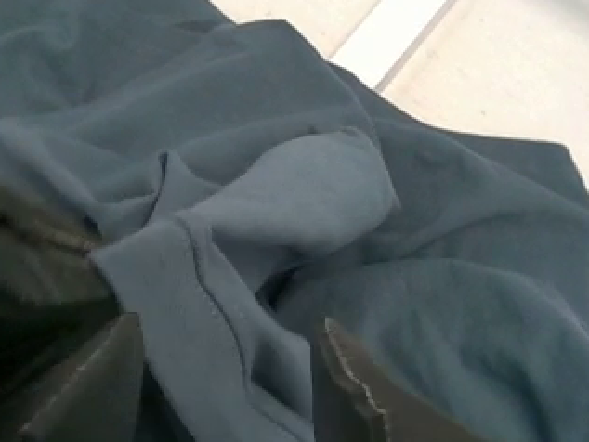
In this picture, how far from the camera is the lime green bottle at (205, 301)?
I can't see the lime green bottle here.

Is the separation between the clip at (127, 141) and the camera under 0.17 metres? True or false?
The camera can't see the clip from here.

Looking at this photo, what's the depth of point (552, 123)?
About 0.419 metres

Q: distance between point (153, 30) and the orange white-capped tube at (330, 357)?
I can't find the orange white-capped tube in this picture.

